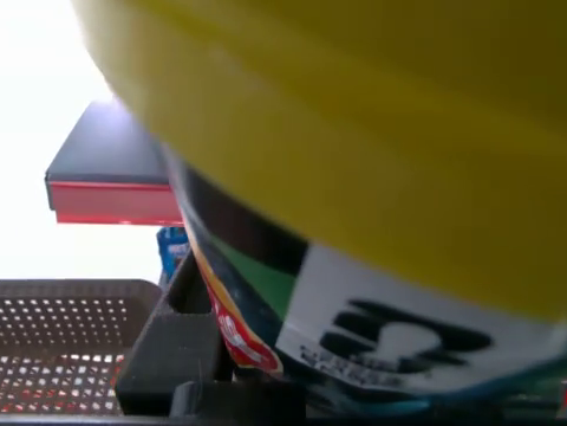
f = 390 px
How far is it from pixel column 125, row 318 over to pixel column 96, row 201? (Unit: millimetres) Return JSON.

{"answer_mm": 108}

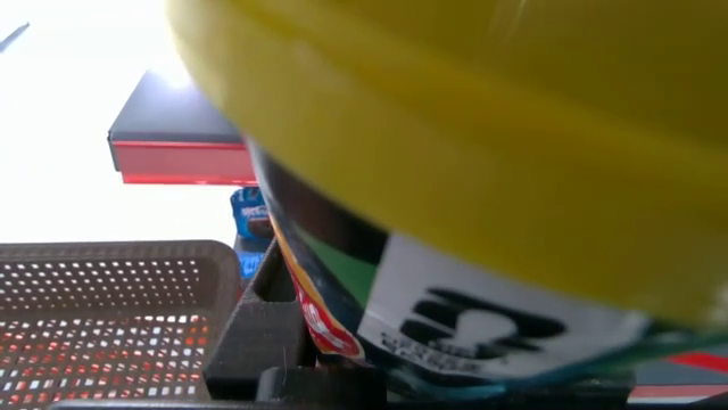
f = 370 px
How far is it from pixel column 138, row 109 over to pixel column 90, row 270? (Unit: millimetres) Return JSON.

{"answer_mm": 146}

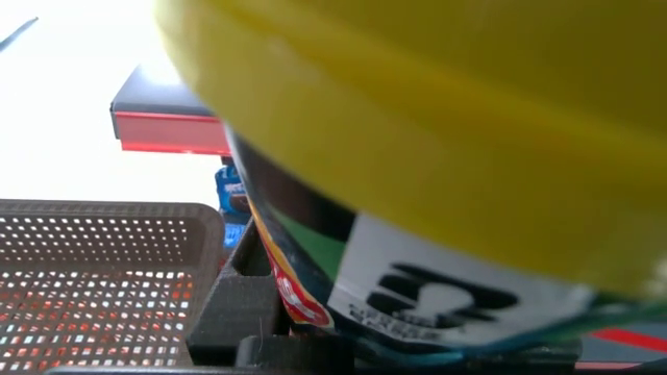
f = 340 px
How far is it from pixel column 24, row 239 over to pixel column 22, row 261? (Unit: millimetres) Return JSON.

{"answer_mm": 30}

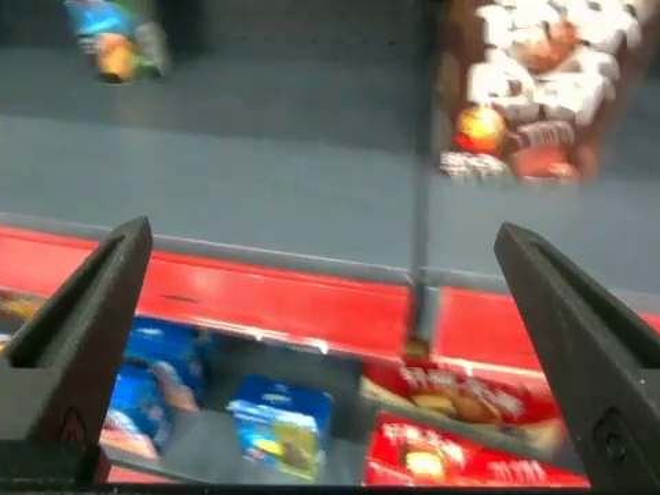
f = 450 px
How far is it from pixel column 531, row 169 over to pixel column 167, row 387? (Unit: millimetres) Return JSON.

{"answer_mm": 463}

